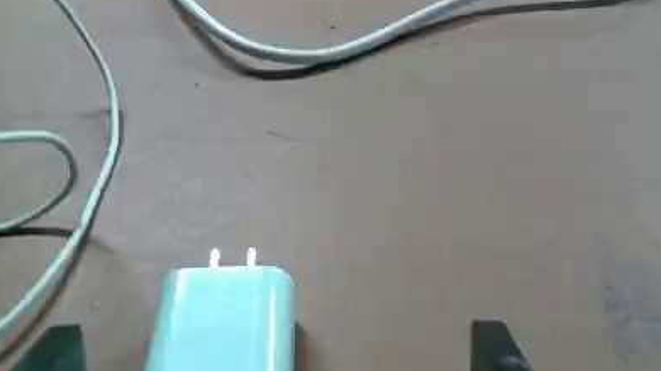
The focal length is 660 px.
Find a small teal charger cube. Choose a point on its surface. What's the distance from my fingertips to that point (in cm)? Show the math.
Where the fingertips would meet: pixel (283, 329), depth ~ 15.6 cm
Small teal charger cube: pixel (221, 358), depth ~ 18.4 cm
Forward = object depth - fingertip depth = 18.4 - 15.6 = 2.8 cm
Right of the fingertips ~ -1.9 cm
Down from the fingertips ~ 1.8 cm
Total distance = sqrt(forward**2 + right**2 + down**2) = sqrt(2.8**2 + (-1.9)**2 + 1.8**2) = 3.8 cm
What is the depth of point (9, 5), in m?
0.398
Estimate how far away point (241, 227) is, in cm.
25.4
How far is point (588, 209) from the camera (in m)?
0.249
